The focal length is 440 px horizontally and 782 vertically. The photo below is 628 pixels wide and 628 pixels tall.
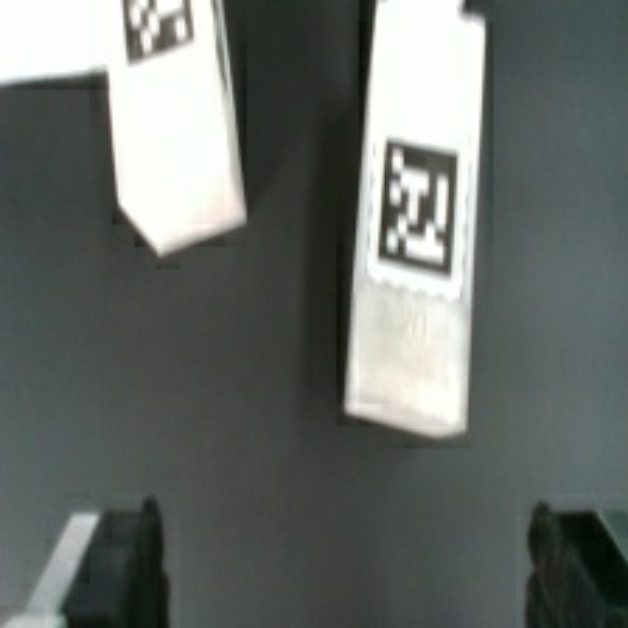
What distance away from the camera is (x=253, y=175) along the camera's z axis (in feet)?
0.499

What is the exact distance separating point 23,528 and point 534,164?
7.10 inches

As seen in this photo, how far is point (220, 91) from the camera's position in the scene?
0.124 metres

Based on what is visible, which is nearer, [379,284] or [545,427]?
[379,284]

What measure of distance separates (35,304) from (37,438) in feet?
0.083

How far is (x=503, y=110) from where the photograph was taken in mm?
154

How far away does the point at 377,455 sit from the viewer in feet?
0.466

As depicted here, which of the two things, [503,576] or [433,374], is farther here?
[503,576]

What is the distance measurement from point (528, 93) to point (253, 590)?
0.132 meters

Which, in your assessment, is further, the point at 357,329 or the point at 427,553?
the point at 427,553

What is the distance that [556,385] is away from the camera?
144mm

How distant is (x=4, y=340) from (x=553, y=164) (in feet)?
0.615

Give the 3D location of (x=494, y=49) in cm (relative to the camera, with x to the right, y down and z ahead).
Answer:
(6.2, -5.2, 15.6)

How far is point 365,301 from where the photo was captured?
11.7 cm

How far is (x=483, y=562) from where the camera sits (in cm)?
13.8

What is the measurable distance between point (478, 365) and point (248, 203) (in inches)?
3.24

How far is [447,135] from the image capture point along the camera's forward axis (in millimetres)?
121

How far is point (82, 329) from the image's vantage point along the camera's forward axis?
5.79 inches

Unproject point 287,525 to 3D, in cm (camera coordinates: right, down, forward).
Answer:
(-1.0, 3.9, 14.0)

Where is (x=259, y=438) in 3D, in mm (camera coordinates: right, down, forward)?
(-19, 24, 143)

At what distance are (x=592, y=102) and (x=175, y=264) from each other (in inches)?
5.80
